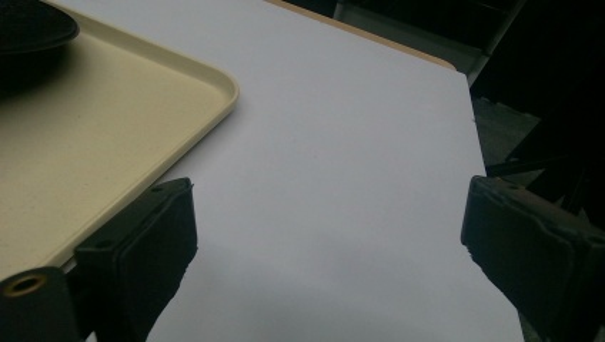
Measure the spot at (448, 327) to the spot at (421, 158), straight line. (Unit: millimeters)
The distance is about 140 millimeters.
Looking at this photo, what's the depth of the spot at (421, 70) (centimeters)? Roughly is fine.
Somewhere near 41 centimeters.
